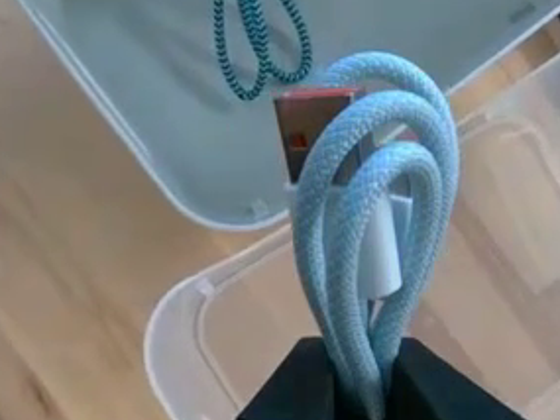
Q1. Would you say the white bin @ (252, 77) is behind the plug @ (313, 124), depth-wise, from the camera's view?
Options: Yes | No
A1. Yes

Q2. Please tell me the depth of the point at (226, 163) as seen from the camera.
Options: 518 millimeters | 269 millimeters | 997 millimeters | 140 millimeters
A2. 269 millimeters

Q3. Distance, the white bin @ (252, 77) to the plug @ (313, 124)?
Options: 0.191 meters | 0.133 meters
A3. 0.191 meters

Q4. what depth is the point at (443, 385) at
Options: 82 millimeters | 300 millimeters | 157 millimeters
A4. 82 millimeters

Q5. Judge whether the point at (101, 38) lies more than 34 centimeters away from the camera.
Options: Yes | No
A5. No

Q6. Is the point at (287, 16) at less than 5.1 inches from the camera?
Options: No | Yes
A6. No

